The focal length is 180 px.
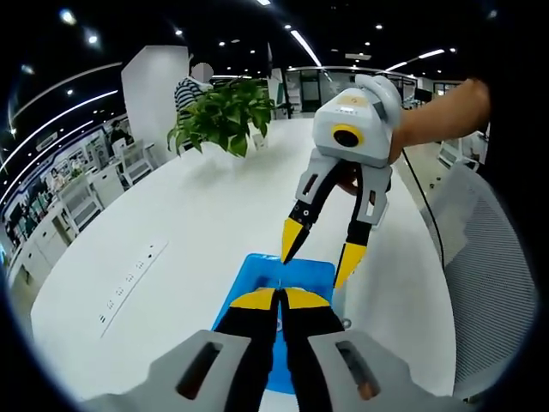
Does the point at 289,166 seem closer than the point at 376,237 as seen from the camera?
No

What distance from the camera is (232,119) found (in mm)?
464

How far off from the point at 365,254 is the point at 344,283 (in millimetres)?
72

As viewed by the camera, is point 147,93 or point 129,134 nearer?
point 147,93

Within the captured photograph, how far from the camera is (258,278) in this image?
0.856 feet

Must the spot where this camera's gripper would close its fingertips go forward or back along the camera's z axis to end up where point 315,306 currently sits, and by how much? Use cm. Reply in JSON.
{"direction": "back", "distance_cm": 3.7}

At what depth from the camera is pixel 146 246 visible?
351mm

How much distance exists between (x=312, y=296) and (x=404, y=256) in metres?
0.270

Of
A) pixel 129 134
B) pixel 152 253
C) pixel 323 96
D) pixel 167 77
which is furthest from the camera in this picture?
pixel 323 96

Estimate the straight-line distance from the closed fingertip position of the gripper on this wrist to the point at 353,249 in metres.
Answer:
0.081

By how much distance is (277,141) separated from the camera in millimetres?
932

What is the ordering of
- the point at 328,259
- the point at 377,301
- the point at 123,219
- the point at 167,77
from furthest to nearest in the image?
the point at 167,77
the point at 123,219
the point at 328,259
the point at 377,301

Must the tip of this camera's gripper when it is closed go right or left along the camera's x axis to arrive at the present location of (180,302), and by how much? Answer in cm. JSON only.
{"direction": "left", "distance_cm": 16.4}

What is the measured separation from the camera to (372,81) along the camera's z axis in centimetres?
11.5

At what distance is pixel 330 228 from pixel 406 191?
0.910 ft

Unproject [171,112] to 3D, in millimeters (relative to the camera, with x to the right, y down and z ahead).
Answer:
(-1748, -1543, 2316)

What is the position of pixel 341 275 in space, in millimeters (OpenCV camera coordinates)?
(60, 65, 155)

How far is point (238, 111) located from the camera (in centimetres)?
47.3

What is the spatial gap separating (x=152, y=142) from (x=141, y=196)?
2452 mm

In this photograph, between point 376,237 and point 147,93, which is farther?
point 147,93

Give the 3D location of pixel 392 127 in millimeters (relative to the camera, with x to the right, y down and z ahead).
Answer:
(107, -74, 133)

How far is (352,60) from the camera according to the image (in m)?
3.936

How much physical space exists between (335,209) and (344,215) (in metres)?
0.025

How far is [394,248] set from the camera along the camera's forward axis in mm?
278

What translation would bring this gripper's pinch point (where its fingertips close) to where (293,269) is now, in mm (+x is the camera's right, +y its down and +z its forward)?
(18, 27, 123)

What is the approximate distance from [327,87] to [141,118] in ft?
18.018

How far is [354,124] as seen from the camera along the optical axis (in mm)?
122
